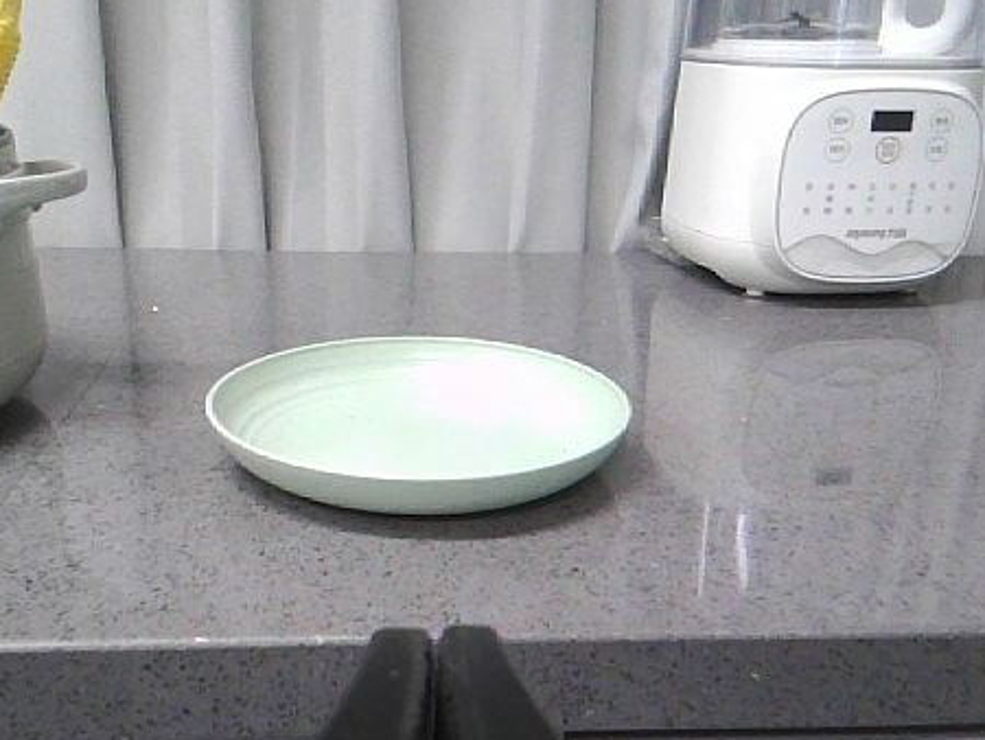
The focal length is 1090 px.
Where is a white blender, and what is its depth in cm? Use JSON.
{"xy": [824, 154], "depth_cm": 75.4}
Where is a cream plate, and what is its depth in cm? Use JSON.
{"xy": [397, 425], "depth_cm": 53.9}
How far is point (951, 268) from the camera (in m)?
0.94
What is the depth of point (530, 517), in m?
0.46
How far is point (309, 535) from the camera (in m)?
0.44
